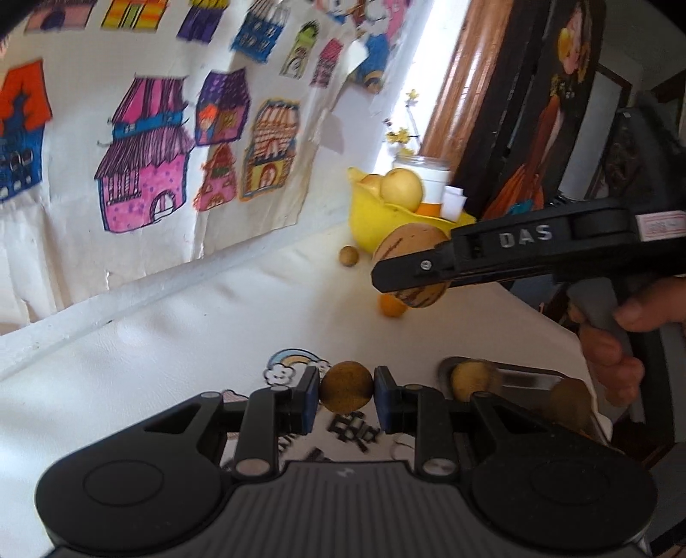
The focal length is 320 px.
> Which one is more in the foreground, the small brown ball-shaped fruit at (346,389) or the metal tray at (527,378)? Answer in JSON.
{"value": "small brown ball-shaped fruit"}
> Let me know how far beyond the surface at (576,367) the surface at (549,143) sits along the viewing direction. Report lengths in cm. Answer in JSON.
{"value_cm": 47}
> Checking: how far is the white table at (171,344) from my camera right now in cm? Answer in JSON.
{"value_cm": 21}
